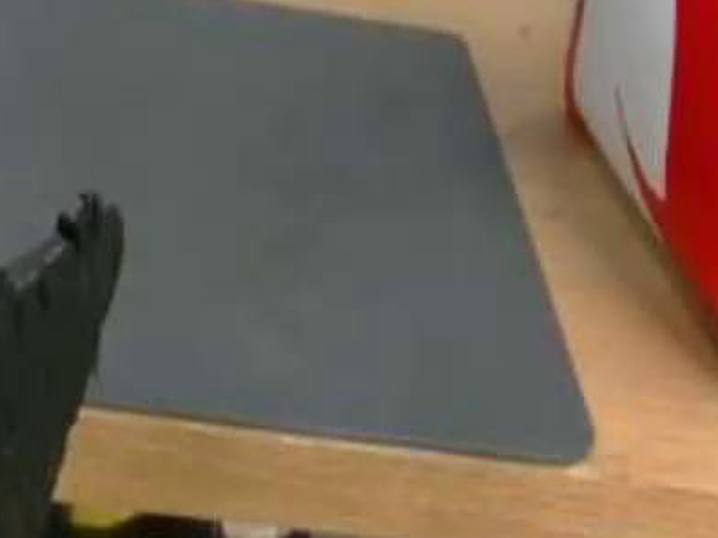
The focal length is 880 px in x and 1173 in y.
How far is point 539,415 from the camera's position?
0.27 meters

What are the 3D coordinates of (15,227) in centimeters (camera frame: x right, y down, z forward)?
(-12.2, -1.1, 31.9)

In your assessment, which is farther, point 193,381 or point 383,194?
point 383,194

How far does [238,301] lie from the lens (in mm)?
300

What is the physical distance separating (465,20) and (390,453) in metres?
0.43

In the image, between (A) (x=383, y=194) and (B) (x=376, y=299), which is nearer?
(B) (x=376, y=299)

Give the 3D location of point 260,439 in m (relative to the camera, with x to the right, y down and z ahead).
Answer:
(-0.028, 0.036, 0.251)

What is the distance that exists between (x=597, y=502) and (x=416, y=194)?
0.16 meters

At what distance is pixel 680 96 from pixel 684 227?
0.04m

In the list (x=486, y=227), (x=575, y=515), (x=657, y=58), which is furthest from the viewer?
(x=486, y=227)

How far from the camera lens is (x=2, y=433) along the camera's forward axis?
99 millimetres

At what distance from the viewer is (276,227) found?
34.5cm

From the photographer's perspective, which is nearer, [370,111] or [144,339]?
[144,339]

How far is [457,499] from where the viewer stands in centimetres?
25.4

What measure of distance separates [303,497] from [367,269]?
0.09 metres

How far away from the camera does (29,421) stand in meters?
0.10

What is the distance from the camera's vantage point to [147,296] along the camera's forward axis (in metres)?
0.30

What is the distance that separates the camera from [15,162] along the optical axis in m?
0.36

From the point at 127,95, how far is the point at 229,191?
99 mm

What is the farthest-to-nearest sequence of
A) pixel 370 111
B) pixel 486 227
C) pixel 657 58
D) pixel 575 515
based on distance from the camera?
pixel 370 111, pixel 486 227, pixel 657 58, pixel 575 515

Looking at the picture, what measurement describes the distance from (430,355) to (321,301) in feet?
0.14

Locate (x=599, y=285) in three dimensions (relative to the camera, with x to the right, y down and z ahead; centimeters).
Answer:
(9.4, 0.5, 34.1)

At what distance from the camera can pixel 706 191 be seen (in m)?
0.29
